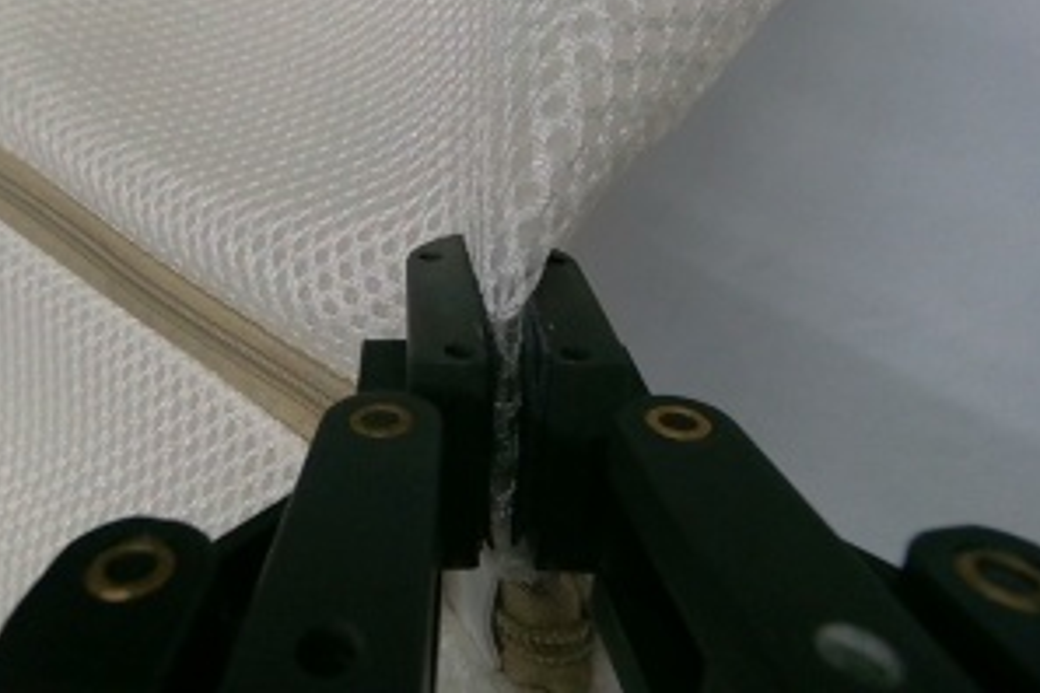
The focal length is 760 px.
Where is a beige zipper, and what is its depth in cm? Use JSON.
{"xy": [267, 369], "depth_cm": 13.6}
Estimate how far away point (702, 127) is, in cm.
15.4
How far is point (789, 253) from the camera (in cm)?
14.1
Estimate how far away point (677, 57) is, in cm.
10.5
